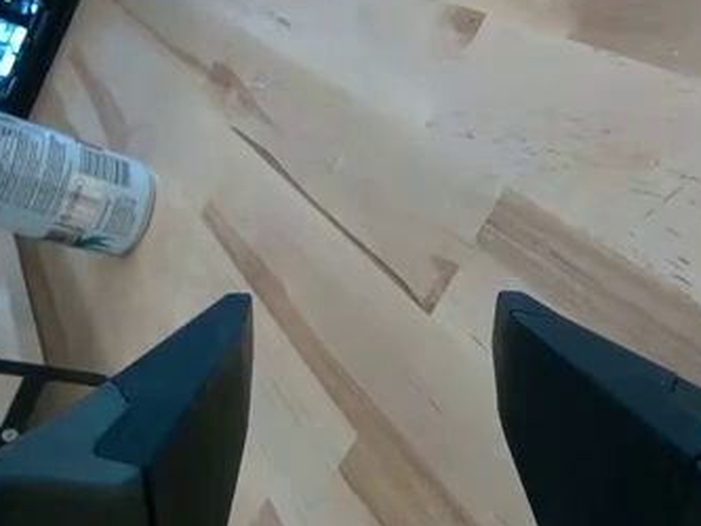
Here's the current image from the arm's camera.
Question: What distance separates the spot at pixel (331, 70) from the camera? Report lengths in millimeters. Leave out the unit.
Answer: 281

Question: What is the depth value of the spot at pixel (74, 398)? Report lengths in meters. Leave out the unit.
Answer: 0.357

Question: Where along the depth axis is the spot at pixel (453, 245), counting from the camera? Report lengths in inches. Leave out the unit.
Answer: 8.3

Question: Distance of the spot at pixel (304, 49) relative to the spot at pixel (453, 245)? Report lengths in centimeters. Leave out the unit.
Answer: 13.7

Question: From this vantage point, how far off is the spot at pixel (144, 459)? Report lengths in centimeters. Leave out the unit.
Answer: 6.1

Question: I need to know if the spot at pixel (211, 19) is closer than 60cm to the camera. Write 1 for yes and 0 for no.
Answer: 1

